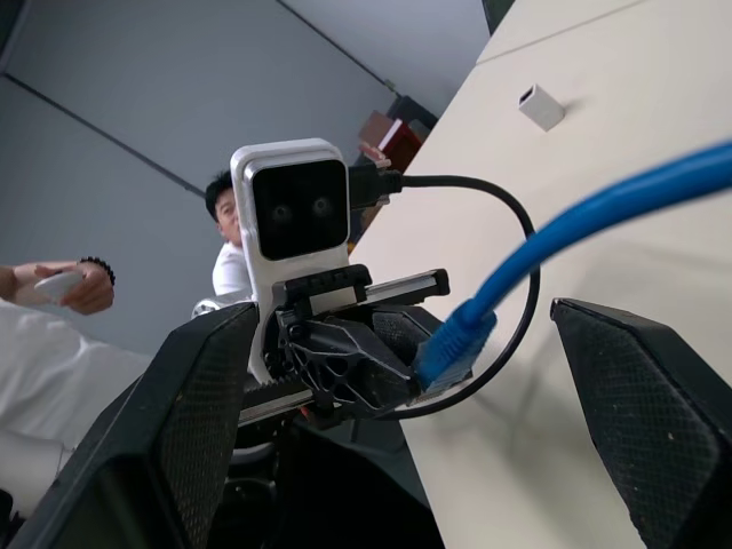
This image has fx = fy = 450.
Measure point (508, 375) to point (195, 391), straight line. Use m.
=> Approximately 0.242 m
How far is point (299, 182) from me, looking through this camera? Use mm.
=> Approximately 174 mm
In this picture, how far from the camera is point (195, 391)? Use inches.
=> Approximately 2.6 in
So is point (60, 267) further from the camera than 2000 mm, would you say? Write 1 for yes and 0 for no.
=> 0
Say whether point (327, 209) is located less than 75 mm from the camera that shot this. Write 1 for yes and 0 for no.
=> 0
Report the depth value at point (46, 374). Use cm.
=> Approximately 72.4 cm
